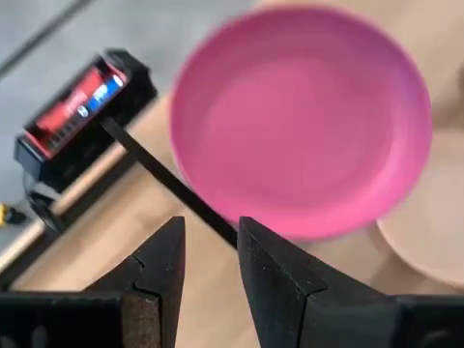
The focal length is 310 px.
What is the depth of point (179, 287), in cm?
8.7
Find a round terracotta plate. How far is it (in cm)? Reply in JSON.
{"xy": [437, 228], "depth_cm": 37.6}
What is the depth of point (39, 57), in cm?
164.3
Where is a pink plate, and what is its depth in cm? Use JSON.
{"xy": [302, 125], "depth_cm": 26.0}
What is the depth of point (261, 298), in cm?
8.3
